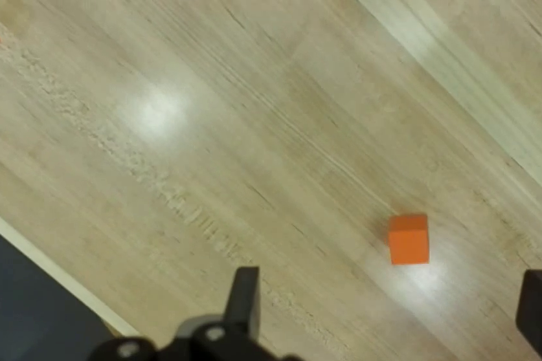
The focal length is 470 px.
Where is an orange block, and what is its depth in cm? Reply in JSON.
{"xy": [409, 239], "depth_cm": 31.9}
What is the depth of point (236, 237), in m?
0.383
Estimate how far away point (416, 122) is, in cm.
31.2
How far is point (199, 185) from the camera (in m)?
0.370
